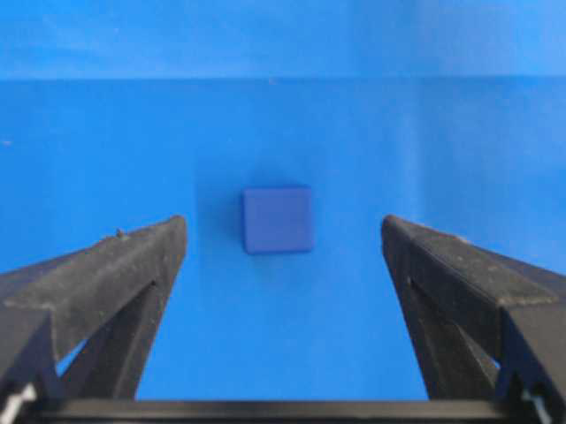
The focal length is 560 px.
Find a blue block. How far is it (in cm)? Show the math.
Pixel: (276, 220)
Edge pixels: (242, 221), (312, 219)
Apparent size = sqrt((312 - 242)^2 + (221 - 219)^2) = 70 px
True size: about 3.8 cm
Distance = focal length * true size / apparent size = 560 * 3.8 / 70 = 30.4 cm
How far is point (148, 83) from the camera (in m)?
0.34
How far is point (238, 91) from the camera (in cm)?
34.1
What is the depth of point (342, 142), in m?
0.35
